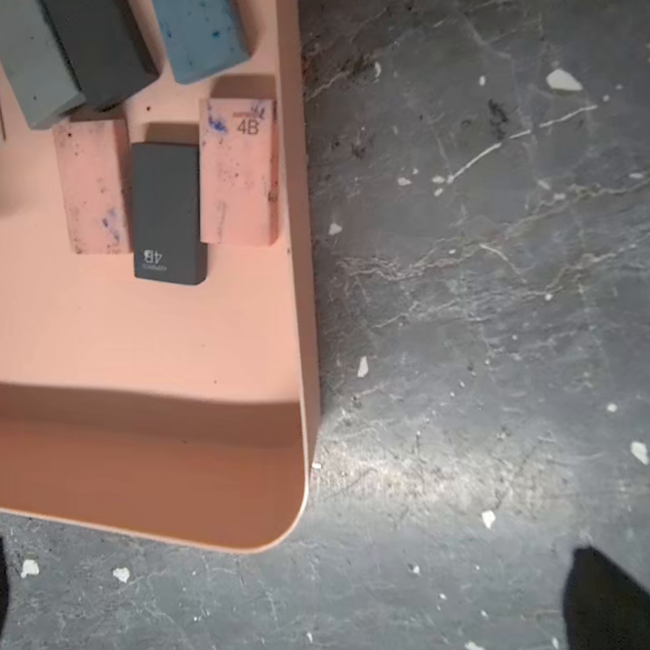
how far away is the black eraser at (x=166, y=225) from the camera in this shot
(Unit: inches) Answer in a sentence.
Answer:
From the viewpoint of this photo, the black eraser at (x=166, y=225) is 7.7 in away.
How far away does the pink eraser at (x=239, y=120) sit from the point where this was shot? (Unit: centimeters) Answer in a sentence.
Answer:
The range from the camera to the pink eraser at (x=239, y=120) is 18.1 cm.
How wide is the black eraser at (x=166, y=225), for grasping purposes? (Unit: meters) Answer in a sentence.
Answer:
From the image, the width of the black eraser at (x=166, y=225) is estimated at 0.025 m.
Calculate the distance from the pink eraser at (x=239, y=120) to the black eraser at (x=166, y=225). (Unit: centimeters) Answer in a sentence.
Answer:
The direct distance between the pink eraser at (x=239, y=120) and the black eraser at (x=166, y=225) works out to 4.3 cm.
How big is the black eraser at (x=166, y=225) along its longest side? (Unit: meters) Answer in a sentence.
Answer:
A ruler laid along the black eraser at (x=166, y=225) would read about 0.044 m.
